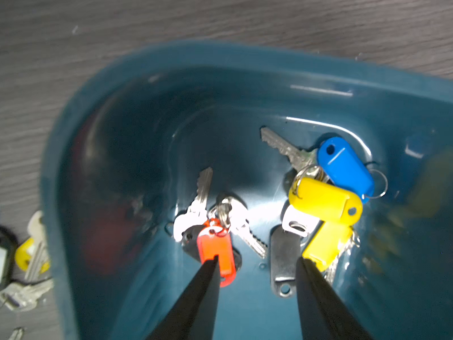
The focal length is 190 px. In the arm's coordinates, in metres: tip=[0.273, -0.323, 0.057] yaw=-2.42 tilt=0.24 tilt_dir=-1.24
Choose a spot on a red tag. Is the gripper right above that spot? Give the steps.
Red tag: at (217, 247)
Where the gripper would land: (248, 228)
Error right in the image ≈ -0.021 m
Error up in the image ≈ -0.009 m
Image right, in the arm's axes = (cos(yaw), sin(yaw)) = (cos(-2.42), sin(-2.42)) = (-0.751, -0.661)
Image up, in the arm's axes = (-sin(yaw), cos(yaw)) = (0.661, -0.751)
Move = error right × image right + error up × image up = -0.021 × (-0.751, -0.661) + (-0.009) × (0.661, -0.751) = (0.010, 0.021) m
New position = tip + move = (0.273, -0.323) + (0.010, 0.021) = (0.283, -0.302) m
Distance to move = √(0.010² + 0.021²) = 0.023 m
Lined up (within 0.02 m)? 0.023 ≥ 0.02, so no
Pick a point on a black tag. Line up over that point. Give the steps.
Black tag: at (283, 258)
Where the gripper would land: (248, 228)
Error right in the image ≈ 0.025 m
Error up in the image ≈ -0.023 m
Image right, in the arm's axes = (cos(yaw), sin(yaw)) = (cos(-2.42), sin(-2.42)) = (-0.751, -0.661)
Image up, in the arm's axes = (-sin(yaw), cos(yaw)) = (0.661, -0.751)
Move = error right × image right + error up × image up = 0.025 × (-0.751, -0.661) + (-0.023) × (0.661, -0.751) = (-0.034, 0.001) m
New position = tip + move = (0.273, -0.323) + (-0.034, 0.001) = (0.239, -0.322) m
Distance to move = √((-0.034)² + 0.001²) = 0.034 m
Lined up already (within 0.02 m)? 0.034 ≥ 0.02, so no
